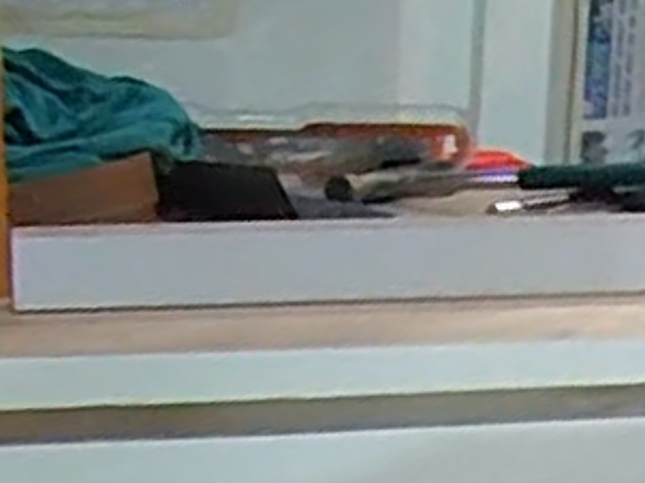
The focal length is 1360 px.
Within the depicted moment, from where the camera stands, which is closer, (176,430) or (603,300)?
(176,430)

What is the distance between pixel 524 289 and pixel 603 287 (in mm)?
38

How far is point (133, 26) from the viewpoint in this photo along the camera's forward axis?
118.4 cm

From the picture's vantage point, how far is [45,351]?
1.947 feet

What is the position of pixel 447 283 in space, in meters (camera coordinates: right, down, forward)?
(0.058, 0.019, 0.634)

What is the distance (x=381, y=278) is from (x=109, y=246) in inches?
4.92

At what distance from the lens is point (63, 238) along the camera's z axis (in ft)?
1.986

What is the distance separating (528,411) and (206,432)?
103 mm

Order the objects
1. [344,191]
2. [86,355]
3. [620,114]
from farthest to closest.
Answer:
1. [620,114]
2. [344,191]
3. [86,355]

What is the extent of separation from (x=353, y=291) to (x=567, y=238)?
10.6 cm

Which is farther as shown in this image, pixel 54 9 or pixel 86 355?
pixel 54 9

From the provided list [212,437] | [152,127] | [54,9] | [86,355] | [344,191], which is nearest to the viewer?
[212,437]

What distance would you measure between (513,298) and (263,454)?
0.255m

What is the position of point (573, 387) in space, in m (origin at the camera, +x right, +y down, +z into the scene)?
(0.082, 0.048, 0.448)

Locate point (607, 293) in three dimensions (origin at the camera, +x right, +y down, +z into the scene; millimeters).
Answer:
(134, 25, 647)

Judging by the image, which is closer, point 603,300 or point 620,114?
point 603,300

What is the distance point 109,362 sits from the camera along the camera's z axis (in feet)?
1.952

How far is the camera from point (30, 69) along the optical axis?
0.861m

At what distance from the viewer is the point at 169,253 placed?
0.617 m

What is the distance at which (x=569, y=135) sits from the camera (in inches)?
101.28

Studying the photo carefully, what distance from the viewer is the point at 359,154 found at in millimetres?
957

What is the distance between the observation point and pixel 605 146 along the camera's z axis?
2565mm

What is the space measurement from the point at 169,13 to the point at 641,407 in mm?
815
